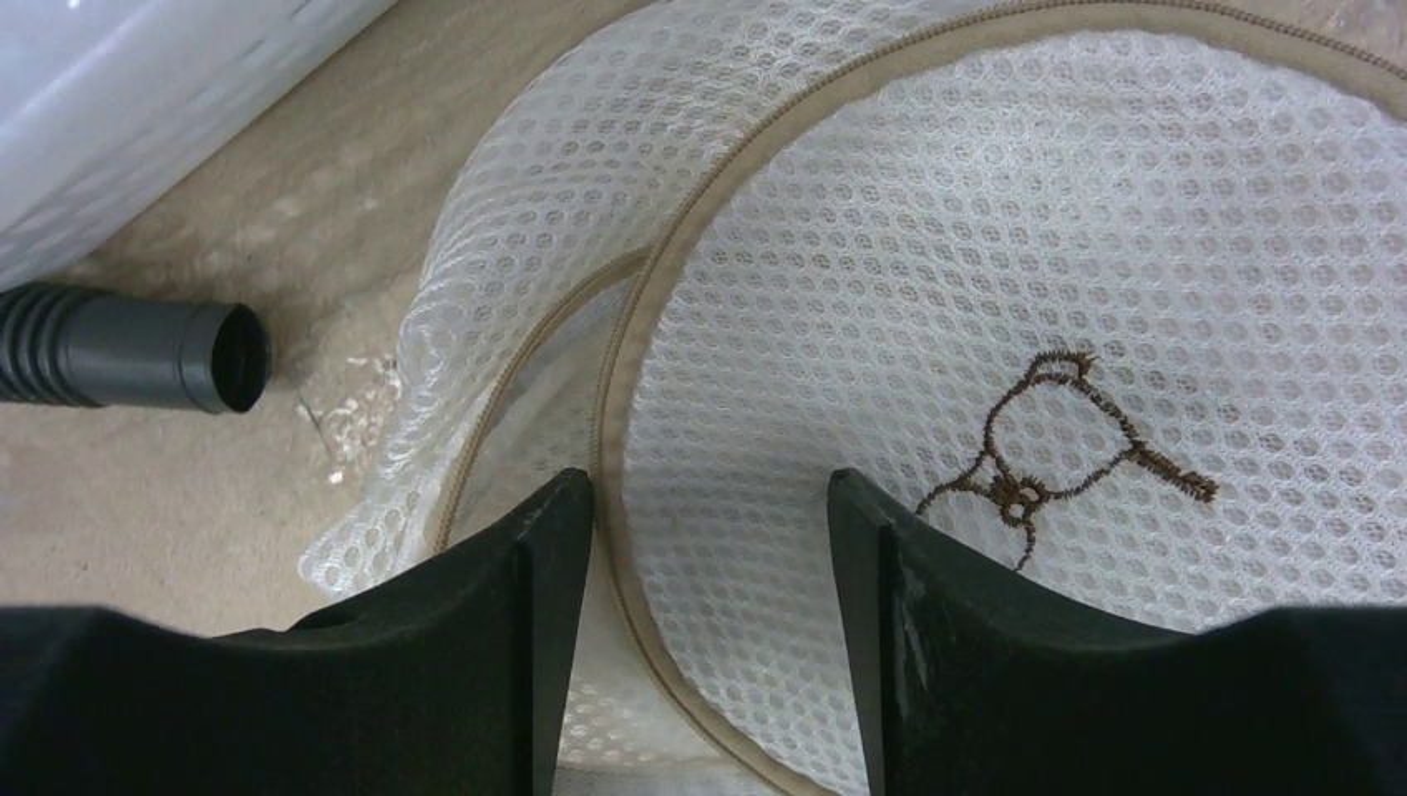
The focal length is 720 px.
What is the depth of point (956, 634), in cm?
7.1
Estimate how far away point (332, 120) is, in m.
0.15
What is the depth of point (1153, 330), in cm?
13.2
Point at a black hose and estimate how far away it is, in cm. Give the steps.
Pixel: (100, 349)
Edges: (131, 406), (137, 301)
Apparent size = √((137 - 131)² + (406 - 301)²) = 105 px
Physical size ≈ 2.0 cm
Depth = focal length · physical size / apparent size = 720 · 2.0 / 105 = 13.7 cm
